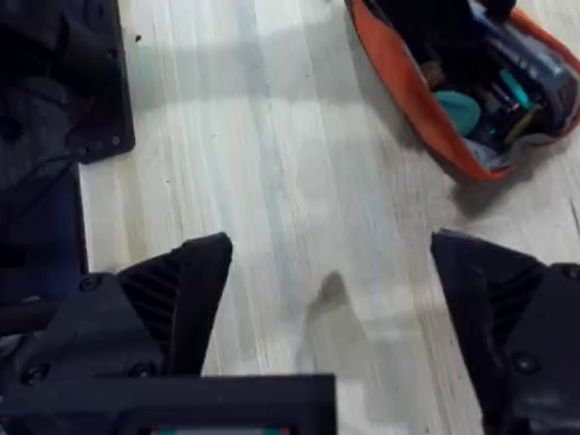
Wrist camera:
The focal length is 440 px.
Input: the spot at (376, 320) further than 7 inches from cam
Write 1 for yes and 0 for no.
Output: 1
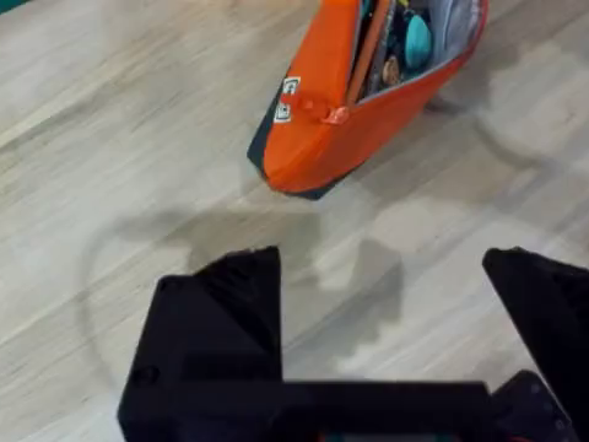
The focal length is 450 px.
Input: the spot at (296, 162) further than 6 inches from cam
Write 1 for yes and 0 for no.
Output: 1
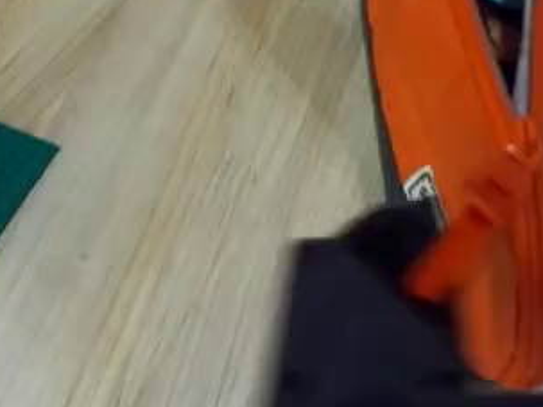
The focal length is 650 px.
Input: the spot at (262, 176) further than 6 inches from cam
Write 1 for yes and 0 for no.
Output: 1
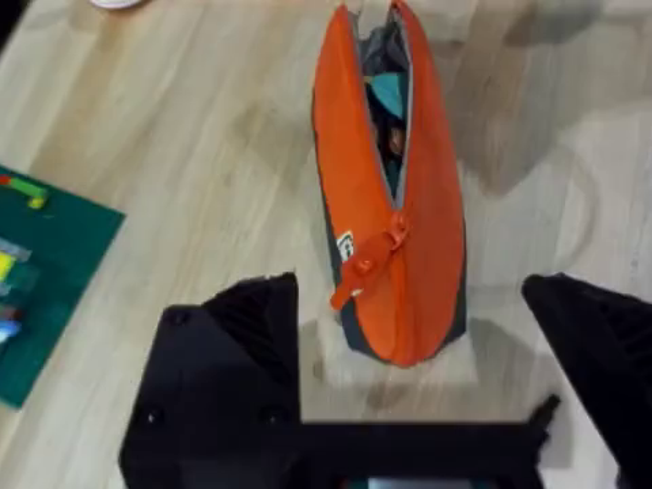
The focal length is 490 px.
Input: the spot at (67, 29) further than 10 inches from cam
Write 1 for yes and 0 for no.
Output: 1
